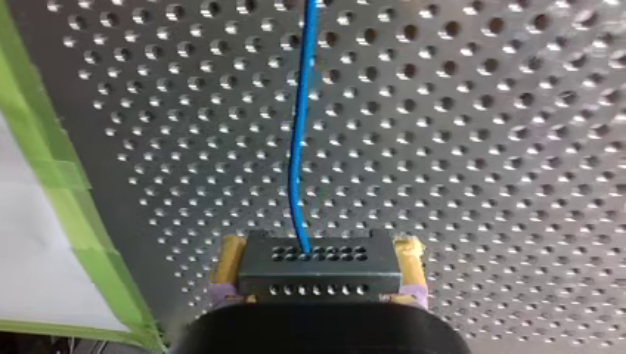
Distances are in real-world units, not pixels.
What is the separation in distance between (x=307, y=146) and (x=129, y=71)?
114 mm

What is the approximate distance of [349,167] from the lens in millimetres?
279

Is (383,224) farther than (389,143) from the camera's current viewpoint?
Yes

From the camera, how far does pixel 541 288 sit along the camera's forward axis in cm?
32.1

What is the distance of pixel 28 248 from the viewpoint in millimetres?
397

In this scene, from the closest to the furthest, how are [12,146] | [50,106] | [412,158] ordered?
[412,158] → [50,106] → [12,146]

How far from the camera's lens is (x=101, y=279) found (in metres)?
0.404

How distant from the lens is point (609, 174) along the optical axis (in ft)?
0.831

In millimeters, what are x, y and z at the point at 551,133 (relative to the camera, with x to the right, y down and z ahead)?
(129, -31, 245)

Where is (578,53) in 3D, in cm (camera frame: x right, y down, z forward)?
(12.7, -6.5, 21.5)

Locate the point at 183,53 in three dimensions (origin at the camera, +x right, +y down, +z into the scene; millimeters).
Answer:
(-74, -76, 250)

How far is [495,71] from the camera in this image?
22.7 centimetres

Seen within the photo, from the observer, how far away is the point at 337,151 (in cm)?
27.3

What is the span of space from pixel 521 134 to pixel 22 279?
0.455m

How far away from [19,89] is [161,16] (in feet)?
0.391

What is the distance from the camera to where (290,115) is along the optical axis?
263 mm

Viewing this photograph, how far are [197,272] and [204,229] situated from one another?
5.4cm

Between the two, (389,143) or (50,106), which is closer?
(389,143)

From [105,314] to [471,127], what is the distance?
39.0cm

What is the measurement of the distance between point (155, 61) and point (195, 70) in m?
0.023

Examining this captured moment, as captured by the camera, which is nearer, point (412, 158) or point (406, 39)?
point (406, 39)

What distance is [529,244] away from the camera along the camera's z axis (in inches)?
11.55

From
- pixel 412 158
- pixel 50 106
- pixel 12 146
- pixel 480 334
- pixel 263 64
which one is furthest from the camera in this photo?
pixel 480 334
